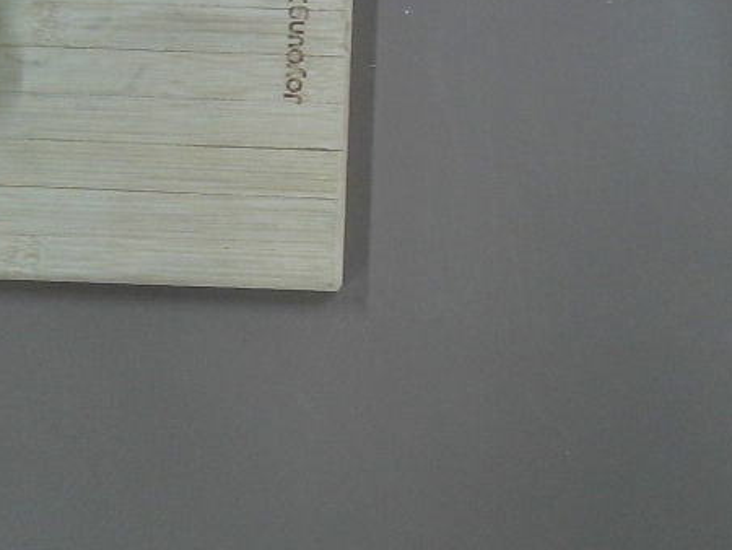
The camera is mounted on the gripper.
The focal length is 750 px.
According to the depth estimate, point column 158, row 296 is 36.3 cm from the camera.
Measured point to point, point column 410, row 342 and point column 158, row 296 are 12.1 cm apart.
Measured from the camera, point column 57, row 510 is 35.6 cm away.
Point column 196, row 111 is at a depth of 35.3 cm.
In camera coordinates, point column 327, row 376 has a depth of 35.5 cm.
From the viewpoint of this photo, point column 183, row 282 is 35.0 cm away.
